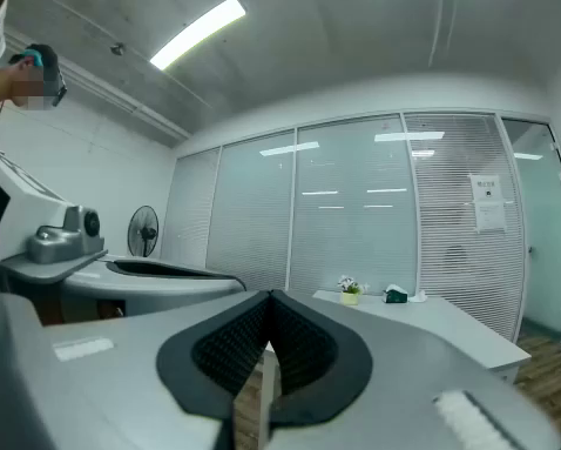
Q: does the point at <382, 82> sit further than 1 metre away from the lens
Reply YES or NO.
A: YES
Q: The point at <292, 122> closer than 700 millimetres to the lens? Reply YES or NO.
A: NO
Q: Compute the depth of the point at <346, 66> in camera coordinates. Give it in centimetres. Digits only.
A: 147.1
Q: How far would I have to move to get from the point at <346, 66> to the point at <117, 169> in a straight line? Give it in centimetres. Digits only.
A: 325.2
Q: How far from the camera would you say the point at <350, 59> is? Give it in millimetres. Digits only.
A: 1452
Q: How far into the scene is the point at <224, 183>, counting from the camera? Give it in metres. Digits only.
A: 2.017
